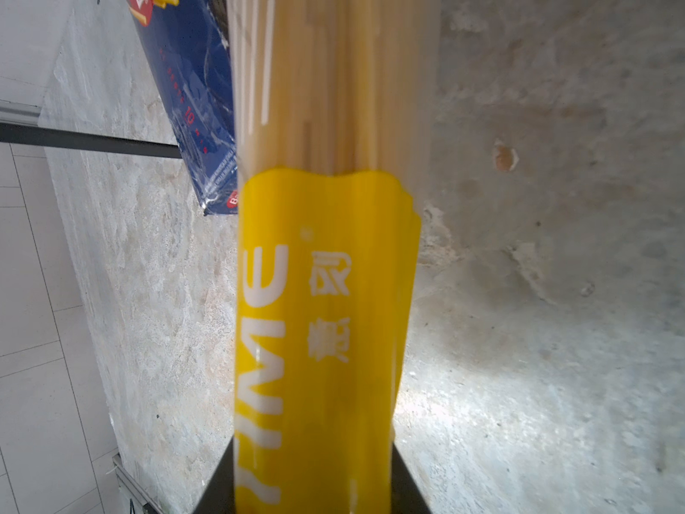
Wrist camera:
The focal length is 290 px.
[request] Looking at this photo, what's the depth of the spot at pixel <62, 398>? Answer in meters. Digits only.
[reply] 0.582
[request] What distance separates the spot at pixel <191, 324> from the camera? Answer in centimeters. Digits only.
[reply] 30.6
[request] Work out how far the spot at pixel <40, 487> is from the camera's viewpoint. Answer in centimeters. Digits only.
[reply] 53.8
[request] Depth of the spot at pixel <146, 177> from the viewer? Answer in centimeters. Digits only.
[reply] 31.7
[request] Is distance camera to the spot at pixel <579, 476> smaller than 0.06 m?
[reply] No.
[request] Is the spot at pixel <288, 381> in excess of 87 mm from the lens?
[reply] No.
